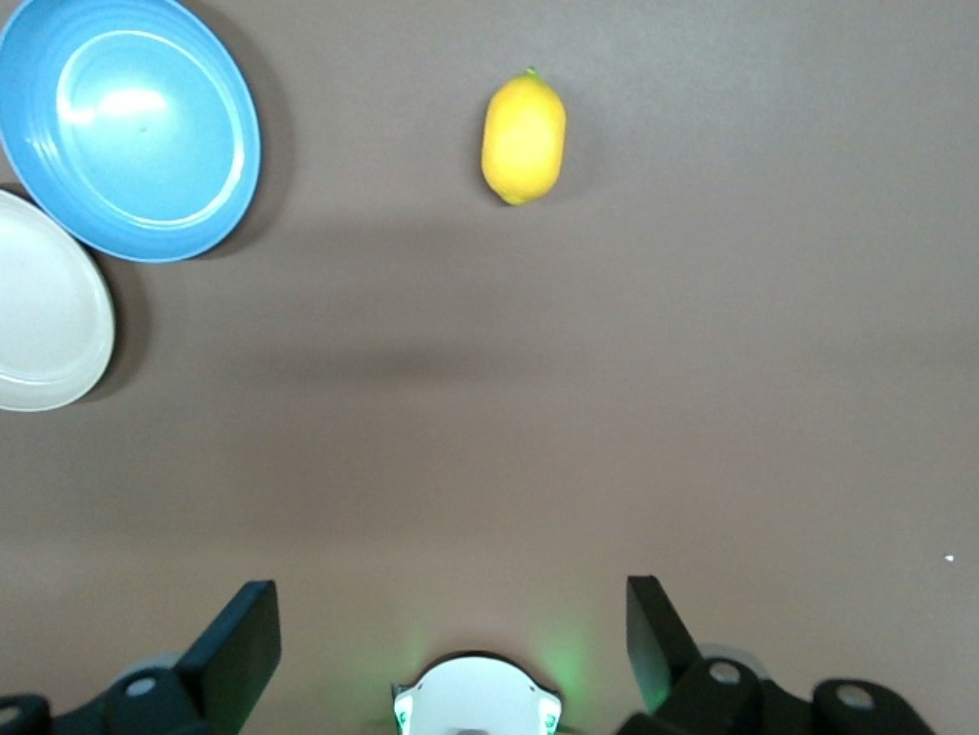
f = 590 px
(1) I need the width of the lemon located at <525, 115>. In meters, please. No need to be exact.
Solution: Around 0.05 m.
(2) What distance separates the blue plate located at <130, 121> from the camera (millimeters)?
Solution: Around 452 mm.
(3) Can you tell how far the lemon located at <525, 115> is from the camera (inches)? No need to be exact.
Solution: Around 16 in.
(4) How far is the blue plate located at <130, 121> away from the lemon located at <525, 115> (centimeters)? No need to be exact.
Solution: Around 31 cm.
